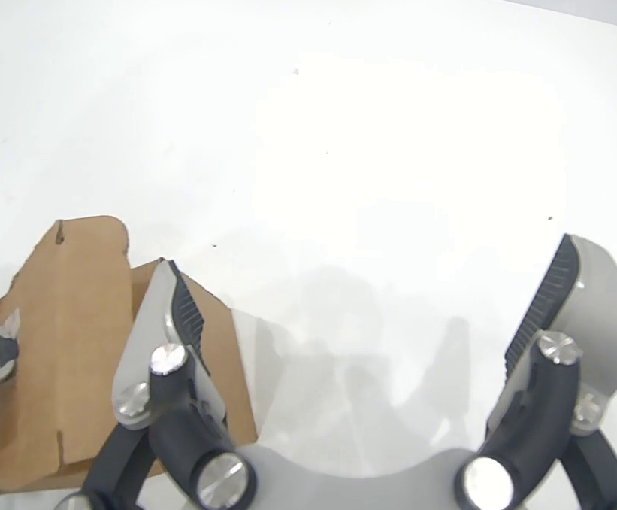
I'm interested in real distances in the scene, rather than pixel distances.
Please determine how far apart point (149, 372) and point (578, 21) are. 46.6 centimetres.
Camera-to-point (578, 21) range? 31.8 centimetres.
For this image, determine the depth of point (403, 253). 23.9 centimetres.
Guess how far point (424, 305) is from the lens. 22.1 centimetres.
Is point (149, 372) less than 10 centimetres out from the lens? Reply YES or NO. YES.
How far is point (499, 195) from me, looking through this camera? 24.7 centimetres.
